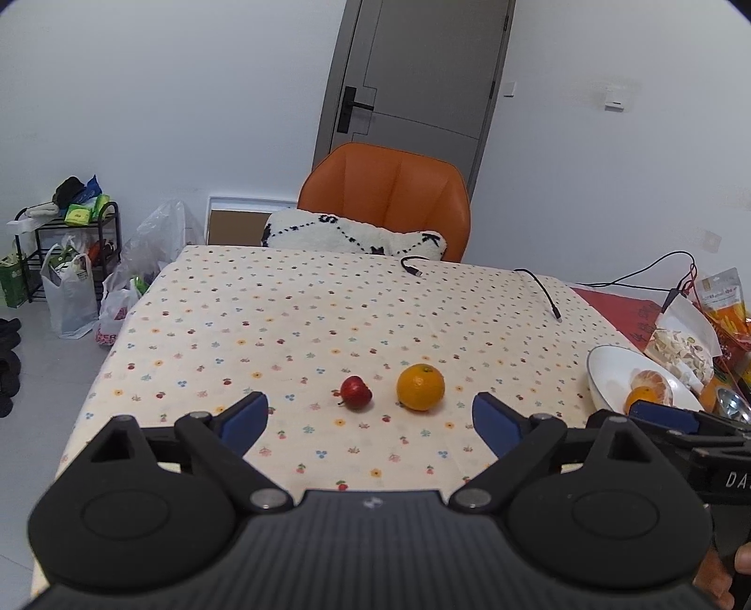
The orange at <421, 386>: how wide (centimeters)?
Close to 3.9 cm.
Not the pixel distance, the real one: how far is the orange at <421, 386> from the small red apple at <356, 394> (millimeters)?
~51 mm
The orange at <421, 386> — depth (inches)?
I'd estimate 10.5 in.
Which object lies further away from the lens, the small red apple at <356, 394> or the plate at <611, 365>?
Probably the plate.
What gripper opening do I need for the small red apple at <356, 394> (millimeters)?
I'd estimate 22 mm.
